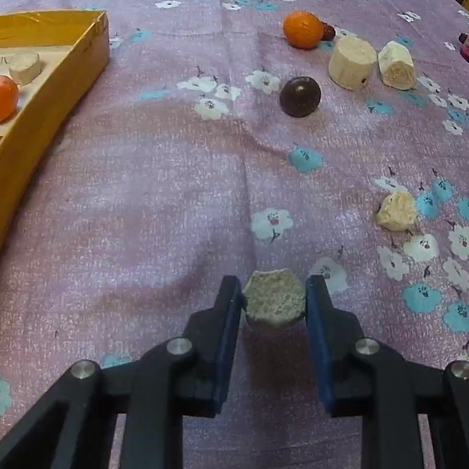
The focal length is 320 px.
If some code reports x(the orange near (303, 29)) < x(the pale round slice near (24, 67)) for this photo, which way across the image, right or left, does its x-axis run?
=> Left.
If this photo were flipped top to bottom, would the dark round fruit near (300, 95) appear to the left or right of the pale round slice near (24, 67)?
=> Right.
